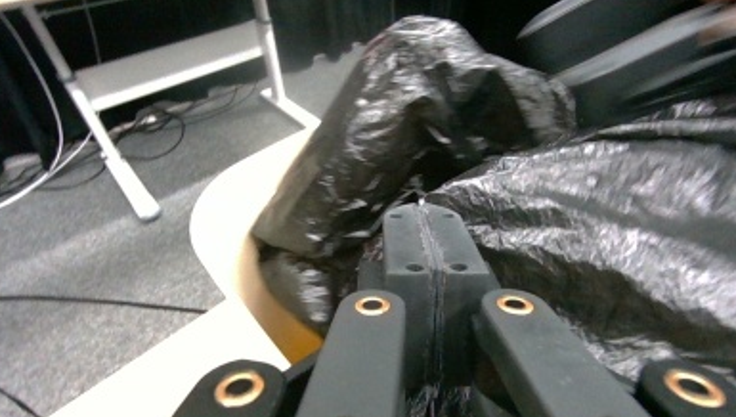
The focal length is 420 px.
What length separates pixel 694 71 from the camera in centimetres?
12.3

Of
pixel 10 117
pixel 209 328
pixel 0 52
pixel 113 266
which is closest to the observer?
pixel 209 328

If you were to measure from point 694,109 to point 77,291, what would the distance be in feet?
4.953

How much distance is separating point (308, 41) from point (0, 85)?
50.98 inches

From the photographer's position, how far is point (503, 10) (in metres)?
1.212

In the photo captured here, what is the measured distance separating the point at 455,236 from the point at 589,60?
4.02 inches

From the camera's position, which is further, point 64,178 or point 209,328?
point 64,178

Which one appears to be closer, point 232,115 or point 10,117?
point 10,117

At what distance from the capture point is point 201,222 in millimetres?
150

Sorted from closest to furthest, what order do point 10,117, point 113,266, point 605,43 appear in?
point 605,43 → point 113,266 → point 10,117

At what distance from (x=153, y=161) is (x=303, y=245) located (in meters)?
1.769

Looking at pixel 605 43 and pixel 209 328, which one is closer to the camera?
pixel 605 43

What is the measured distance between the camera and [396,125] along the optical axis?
0.155 metres

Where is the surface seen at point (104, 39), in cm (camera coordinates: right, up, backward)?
(-100.8, 64.7, -161.5)

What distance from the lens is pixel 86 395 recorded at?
1.315 ft

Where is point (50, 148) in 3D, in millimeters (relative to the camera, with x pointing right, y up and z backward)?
(-1230, 233, -1633)

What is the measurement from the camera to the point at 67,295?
1.238 metres

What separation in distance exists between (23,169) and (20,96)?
324 mm

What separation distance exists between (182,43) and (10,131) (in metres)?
0.723

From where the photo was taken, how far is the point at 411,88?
15.7 cm

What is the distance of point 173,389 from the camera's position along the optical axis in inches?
15.85

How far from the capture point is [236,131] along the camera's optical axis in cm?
184.8

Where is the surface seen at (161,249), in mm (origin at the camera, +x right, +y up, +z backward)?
(-670, -134, -1357)
